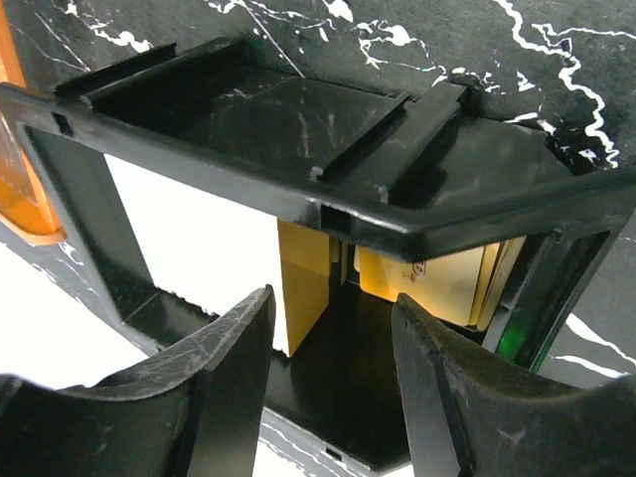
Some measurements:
How far back from the lens is the spot at (49, 21)? Use m. 0.232 metres
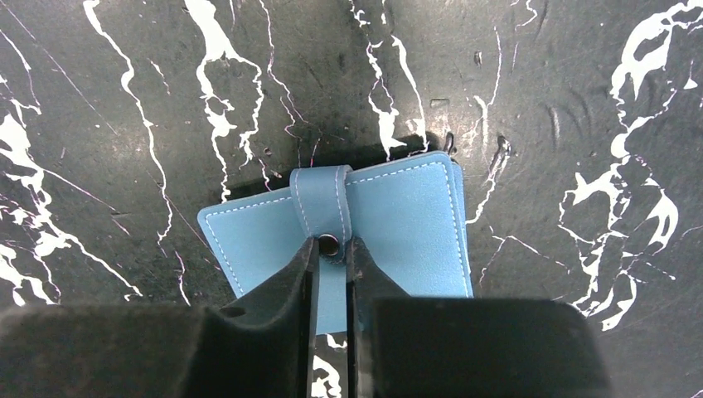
How far back from the lens is the spot at (293, 220)? Use m. 0.145 metres
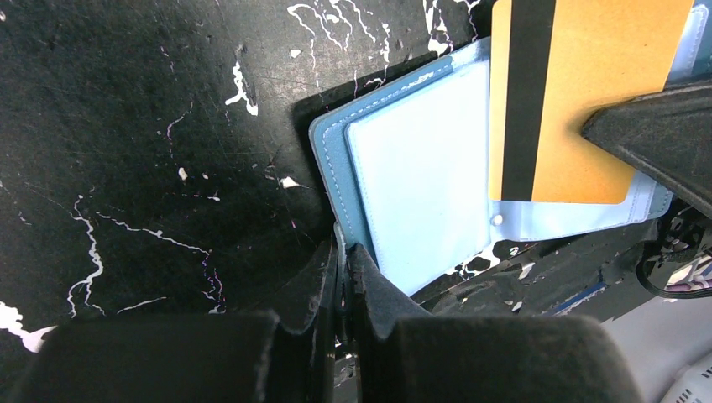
How far back from the lens is the spot at (93, 174)? Use m. 0.102 metres
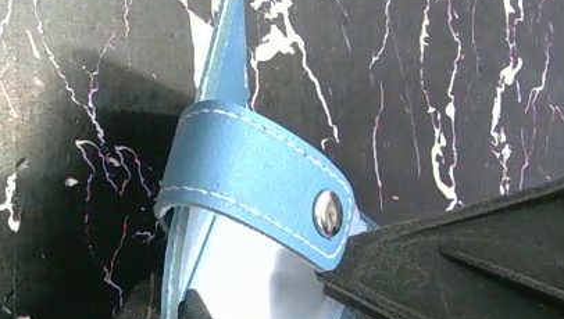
How far back from the lens is the spot at (125, 169)? Use m. 0.181 metres
